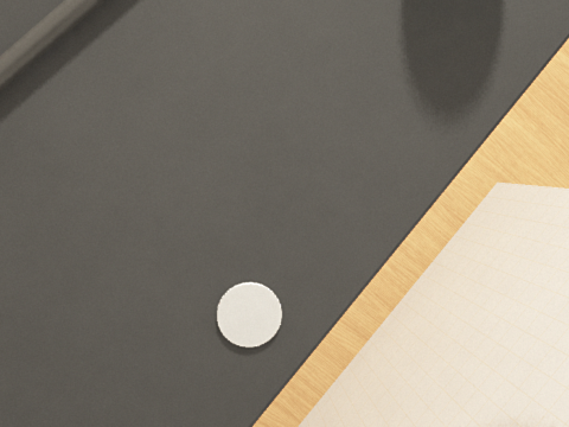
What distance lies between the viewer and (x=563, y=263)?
79.3 cm

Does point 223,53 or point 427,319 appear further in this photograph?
point 427,319

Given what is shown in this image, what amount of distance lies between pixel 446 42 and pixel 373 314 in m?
0.922

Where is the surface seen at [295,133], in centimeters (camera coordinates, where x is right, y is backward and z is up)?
(0.4, -23.8, 3.1)

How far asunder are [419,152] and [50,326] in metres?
0.160

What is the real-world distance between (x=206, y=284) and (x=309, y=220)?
0.157 feet

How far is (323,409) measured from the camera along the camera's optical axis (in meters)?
1.086

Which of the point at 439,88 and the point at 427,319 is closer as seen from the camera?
the point at 439,88

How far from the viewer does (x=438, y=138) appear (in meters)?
0.245

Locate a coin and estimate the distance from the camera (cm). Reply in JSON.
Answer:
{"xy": [249, 314], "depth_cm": 24.0}

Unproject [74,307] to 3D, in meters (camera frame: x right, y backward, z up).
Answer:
(-0.081, -0.234, -0.036)

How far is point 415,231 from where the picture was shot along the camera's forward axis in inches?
44.01

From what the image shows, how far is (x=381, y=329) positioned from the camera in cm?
111.4

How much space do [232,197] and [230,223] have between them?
0.010 metres

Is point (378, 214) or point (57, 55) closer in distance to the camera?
point (57, 55)

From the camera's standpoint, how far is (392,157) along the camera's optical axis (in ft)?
0.800

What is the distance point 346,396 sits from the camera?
1.044 meters

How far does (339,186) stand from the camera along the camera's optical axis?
0.242 m
